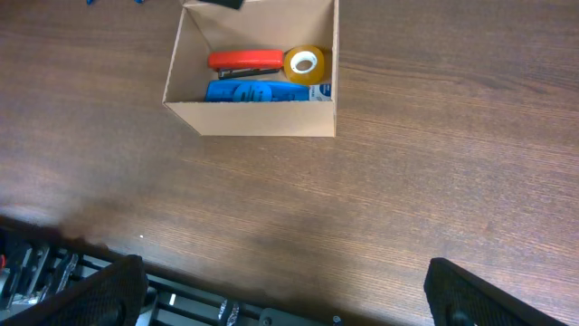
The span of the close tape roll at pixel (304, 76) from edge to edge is 55 mm.
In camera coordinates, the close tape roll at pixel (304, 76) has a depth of 404 mm.
